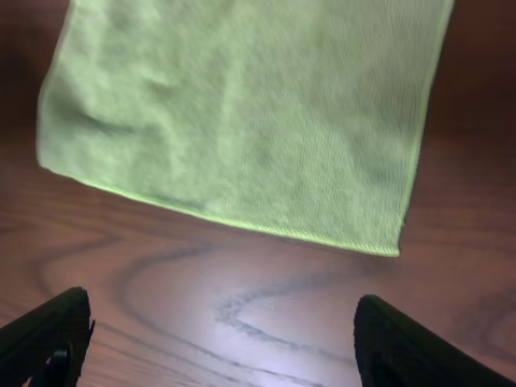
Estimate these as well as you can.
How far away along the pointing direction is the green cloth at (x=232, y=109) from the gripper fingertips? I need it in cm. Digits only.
16.7
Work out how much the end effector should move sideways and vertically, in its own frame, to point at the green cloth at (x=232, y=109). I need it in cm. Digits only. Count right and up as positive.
0.6, 2.4
